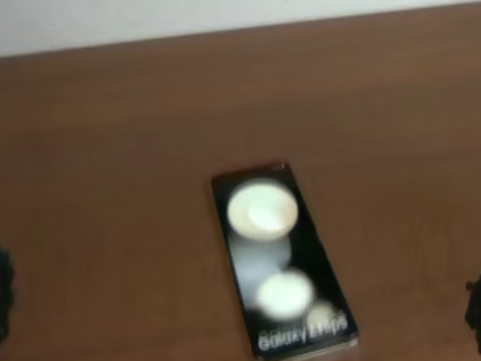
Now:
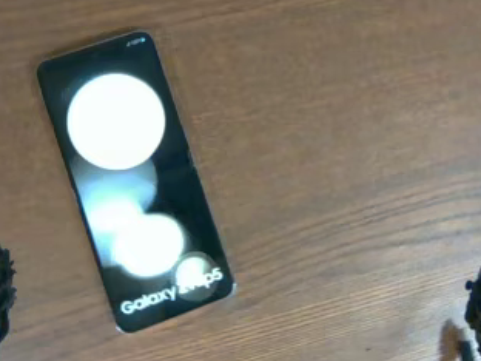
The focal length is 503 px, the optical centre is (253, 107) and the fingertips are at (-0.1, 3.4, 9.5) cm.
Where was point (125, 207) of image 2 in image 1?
[267, 266]
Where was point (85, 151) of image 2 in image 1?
[238, 227]
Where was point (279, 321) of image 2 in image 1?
out of view
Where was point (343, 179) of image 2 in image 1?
[446, 263]
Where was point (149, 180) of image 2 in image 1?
[285, 249]
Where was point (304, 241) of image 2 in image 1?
[419, 309]
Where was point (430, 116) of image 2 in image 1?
out of view
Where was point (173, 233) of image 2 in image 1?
[303, 285]
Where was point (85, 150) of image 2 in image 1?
[238, 226]
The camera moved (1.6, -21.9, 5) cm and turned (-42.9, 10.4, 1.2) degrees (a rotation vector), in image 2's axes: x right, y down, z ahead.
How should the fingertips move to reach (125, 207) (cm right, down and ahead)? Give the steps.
In image 1: (267, 266)
Lens distortion: small
With the camera's turn undone = (267, 266) rotated by (42.9, -10.4, -1.2) degrees = (168, -132)
Shift in y = -132 - 207 = -339 px
Pixels from centre = -132 - 107 = -239 px
Depth = (focal length * move down - pixels from centre * move ahead) / shift = (503 * (-21.9) - (-239) * 5) / (-339) = (-11015.7 - (-1195)) / (-339) = -9820.7 / (-339) = 29.0 cm
Right of the camera = (x - centre x) * depth / focal length = (125 - 253) * 29.0 / 503 = -7.4 cm
Down from the camera = (y - centre y) * depth / focal length = (207 - 107) * 29.0 / 503 = 5.8 cm
Offset = (right, down, depth) - fingertips = (-7.4, 5.8, 29.0) - (-0.1, 3.4, 9.5) = (-7.3, 2.4, 19.5) cm
Would the fingertips close on that exact spot? no
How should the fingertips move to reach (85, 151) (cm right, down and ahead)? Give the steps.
In image 1: (238, 227)
Lens distortion: small
With the camera's turn undone = (238, 227) rotated by (42.9, -10.4, -1.2) degrees = (131, -179)
Shift in y = -179 - 151 = -330 px
Pixels from centre = -179 - 107 = -286 px
Depth = (focal length * move down - pixels from centre * move ahead) / shift = (503 * (-21.9) - (-286) * 5) / (-330) = (-11015.7 - (-1430)) / (-330) = -9585.7 / (-330) = 29.0 cm
Right of the camera = (x - centre x) * depth / focal length = (85 - 253) * 29.0 / 503 = -9.7 cm
Down from the camera = (y - centre y) * depth / focal length = (151 - 107) * 29.0 / 503 = 2.5 cm
Offset = (right, down, depth) - fingertips = (-9.7, 2.5, 29.0) - (-0.1, 3.4, 9.5) = (-9.6, -0.9, 19.5) cm
Would the fingertips close on that exact spot? no
